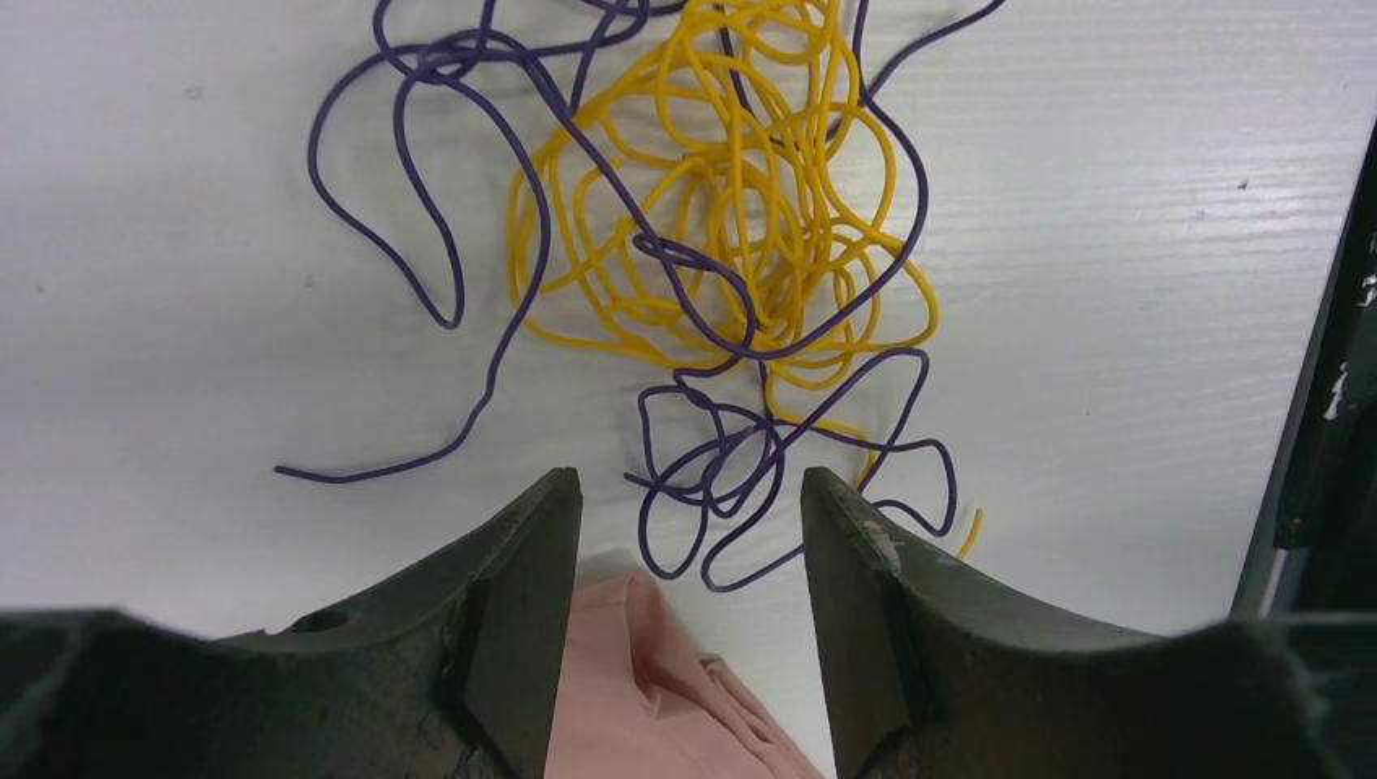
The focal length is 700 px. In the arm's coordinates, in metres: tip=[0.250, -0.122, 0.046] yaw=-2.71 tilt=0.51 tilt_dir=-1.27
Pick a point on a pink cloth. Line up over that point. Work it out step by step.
Pink cloth: pixel (661, 718)
Where the gripper would land: (681, 408)
Error right in the picture ≈ -0.008 m
Error up in the picture ≈ -0.093 m
Picture right, in the arm's axes = (cos(yaw), sin(yaw)) = (cos(-2.71), sin(-2.71)) = (-0.908, -0.418)
Picture up, in the arm's axes = (-sin(yaw), cos(yaw)) = (0.418, -0.908)
Move = error right × picture right + error up × picture up = -0.008 × (-0.908, -0.418) + (-0.093) × (0.418, -0.908) = (-0.032, 0.088) m
Goal = tip + move = (0.250, -0.122) + (-0.032, 0.088) = (0.218, -0.034) m
Distance to move = √((-0.032)² + 0.088²) = 0.094 m
Lined up before the move (within 0.02 m)? 0.094 ≥ 0.02, so no
